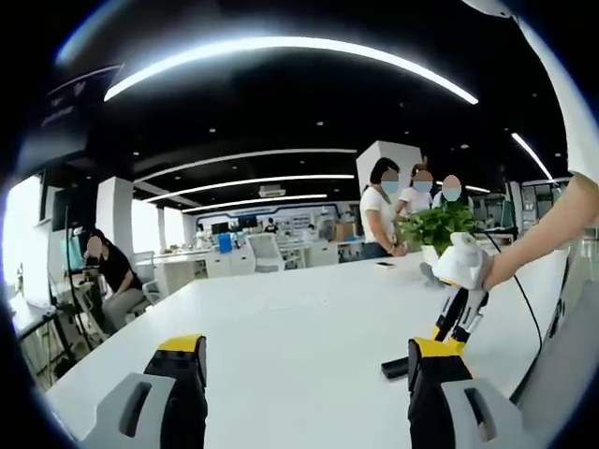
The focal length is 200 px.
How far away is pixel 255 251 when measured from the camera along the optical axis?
2.279 meters

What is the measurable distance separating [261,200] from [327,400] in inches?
196.51

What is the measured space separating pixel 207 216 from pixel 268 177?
6.441ft

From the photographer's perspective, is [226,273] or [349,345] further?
[226,273]

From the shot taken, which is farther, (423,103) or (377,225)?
(423,103)

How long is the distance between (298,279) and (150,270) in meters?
2.270

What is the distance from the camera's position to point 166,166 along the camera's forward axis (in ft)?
9.248

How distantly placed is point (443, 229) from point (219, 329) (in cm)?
82.2

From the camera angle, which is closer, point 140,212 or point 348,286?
point 348,286

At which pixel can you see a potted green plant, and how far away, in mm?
(438, 227), 645 mm

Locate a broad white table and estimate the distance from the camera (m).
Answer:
(310, 318), 0.506 m

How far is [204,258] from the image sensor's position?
8.255 ft

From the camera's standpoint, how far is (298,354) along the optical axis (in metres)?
0.342

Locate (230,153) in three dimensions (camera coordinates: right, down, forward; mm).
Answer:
(-1423, -1575, 3099)

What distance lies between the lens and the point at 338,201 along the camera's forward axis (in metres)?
4.952

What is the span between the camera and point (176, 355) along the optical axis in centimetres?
6.8

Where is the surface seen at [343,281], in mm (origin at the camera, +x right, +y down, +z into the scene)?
(147, 172, 838)

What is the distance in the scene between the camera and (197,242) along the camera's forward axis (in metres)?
4.558

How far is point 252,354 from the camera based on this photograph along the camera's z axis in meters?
0.344
